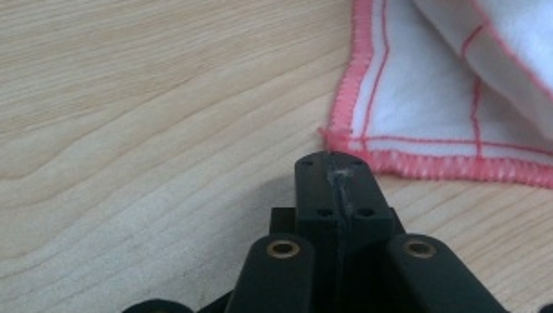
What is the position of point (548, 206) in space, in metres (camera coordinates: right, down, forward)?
(0.080, 0.015, 0.112)

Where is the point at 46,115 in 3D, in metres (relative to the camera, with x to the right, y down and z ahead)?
(-0.075, -0.013, 0.132)

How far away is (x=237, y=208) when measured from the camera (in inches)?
4.47

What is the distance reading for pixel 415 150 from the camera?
0.401 feet

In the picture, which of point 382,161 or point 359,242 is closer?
point 359,242

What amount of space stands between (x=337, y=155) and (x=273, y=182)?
2.7cm

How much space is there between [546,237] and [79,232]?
0.13 m

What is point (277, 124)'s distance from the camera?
0.13 meters

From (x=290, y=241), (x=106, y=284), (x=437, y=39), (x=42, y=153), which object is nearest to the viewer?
(x=290, y=241)

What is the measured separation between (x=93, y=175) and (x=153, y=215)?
0.02m

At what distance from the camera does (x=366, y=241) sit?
74 mm

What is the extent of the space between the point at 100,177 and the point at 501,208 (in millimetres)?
119

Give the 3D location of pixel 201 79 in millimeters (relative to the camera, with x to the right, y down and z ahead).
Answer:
(-26, -27, 139)

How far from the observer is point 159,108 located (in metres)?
0.13

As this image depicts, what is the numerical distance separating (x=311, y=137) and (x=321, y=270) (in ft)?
0.19

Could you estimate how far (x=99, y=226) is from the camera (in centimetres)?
11.1

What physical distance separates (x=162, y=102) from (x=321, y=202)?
0.08 metres

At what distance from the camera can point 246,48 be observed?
146 mm

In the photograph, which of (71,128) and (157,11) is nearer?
(71,128)

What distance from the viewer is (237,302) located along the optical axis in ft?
0.19

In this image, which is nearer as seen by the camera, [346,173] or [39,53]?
[346,173]

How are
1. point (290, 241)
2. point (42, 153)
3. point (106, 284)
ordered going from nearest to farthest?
point (290, 241)
point (106, 284)
point (42, 153)

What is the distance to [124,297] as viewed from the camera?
0.332 feet
